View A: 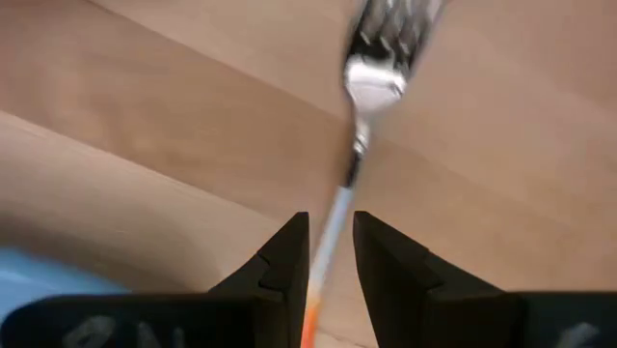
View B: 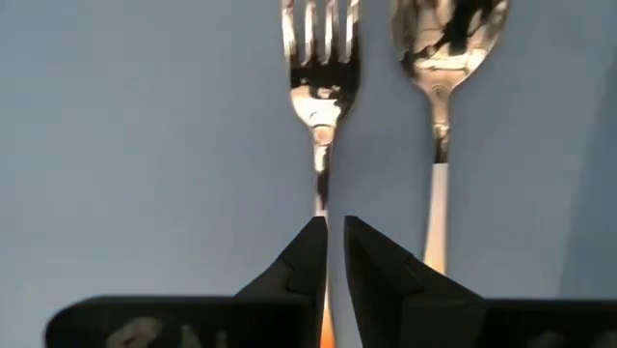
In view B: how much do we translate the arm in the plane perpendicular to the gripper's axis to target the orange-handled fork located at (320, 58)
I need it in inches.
left 0.3 inches, up 2.2 inches
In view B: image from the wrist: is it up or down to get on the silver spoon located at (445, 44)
up
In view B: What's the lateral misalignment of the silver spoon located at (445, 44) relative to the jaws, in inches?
right 1.2 inches
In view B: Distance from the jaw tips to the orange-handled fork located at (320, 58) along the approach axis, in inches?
approximately 0.7 inches
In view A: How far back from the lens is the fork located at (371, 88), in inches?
approximately 4.3 inches
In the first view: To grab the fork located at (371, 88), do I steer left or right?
right
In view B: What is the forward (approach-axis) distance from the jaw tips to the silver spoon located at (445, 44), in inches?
approximately 0.3 inches
